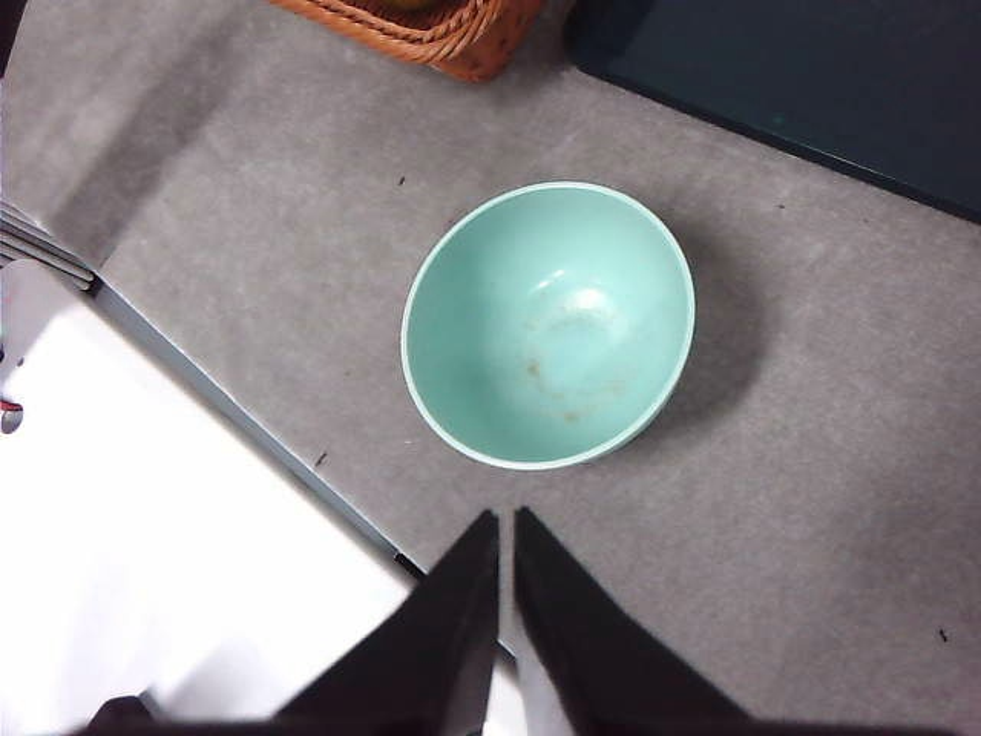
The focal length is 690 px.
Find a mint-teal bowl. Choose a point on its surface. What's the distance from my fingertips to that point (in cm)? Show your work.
Where the fingertips would meet: at (508, 532), depth ≈ 12.3 cm
Mint-teal bowl: at (547, 322), depth ≈ 32.7 cm
Ahead = object depth - fingertip depth = 32.7 - 12.3 = 20.4 cm
Right of the fingertips ≈ 2.0 cm
Down from the fingertips ≈ -5.0 cm
Straight-line distance = √(ahead² + right² + down²) = √(20.4² + 2.0² + (-5.0)²) = 21.1 cm
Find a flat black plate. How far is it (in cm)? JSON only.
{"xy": [797, 78], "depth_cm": 31.9}
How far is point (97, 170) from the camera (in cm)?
47.7
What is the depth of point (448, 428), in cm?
27.7
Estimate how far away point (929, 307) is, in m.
0.276
